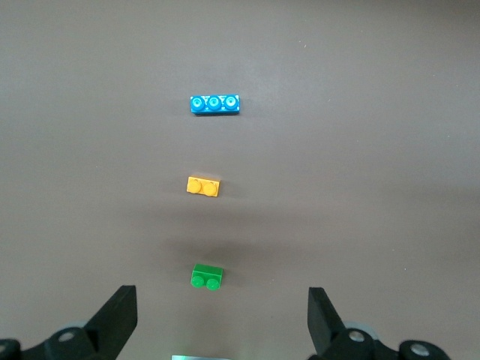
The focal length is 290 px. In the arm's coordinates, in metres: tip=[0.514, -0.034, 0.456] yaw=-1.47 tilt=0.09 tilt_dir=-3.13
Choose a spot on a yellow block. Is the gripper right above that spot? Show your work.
Yellow block: at (203, 186)
Going straight down, the gripper lands at: (239, 174)
Offset right in the image ≈ -0.070 m
Offset up in the image ≈ -0.015 m
Image right, in the arm's axes = (cos(yaw), sin(yaw)) = (cos(-1.47), sin(-1.47)) = (0.101, -0.995)
Image up, in the arm's axes = (-sin(yaw), cos(yaw)) = (0.995, 0.101)
Move = offset right × image right + offset up × image up = -0.070 × (0.101, -0.995) + (-0.015) × (0.995, 0.101) = (-0.022, 0.068) m
New position = tip + move = (0.514, -0.034) + (-0.022, 0.068) = (0.492, 0.034) m
Length of the move = √((-0.022)² + 0.068²) = 0.071 m
Lined up (within 0.02 m)? 0.071 ≥ 0.02, so no
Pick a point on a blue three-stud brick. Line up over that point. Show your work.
Blue three-stud brick: at (214, 103)
Going straight down, the gripper lands at: (239, 174)
Offset right in the image ≈ -0.042 m
Offset up in the image ≈ 0.145 m
Image right, in the arm's axes = (cos(yaw), sin(yaw)) = (cos(-1.47), sin(-1.47)) = (0.101, -0.995)
Image up, in the arm's axes = (-sin(yaw), cos(yaw)) = (0.995, 0.101)
Move = offset right × image right + offset up × image up = -0.042 × (0.101, -0.995) + 0.145 × (0.995, 0.101) = (0.140, 0.056) m
New position = tip + move = (0.514, -0.034) + (0.140, 0.056) = (0.654, 0.022) m
Length of the move = √(0.140² + 0.056²) = 0.151 m
Lined up before the move (within 0.02 m)? 0.151 ≥ 0.02, so no
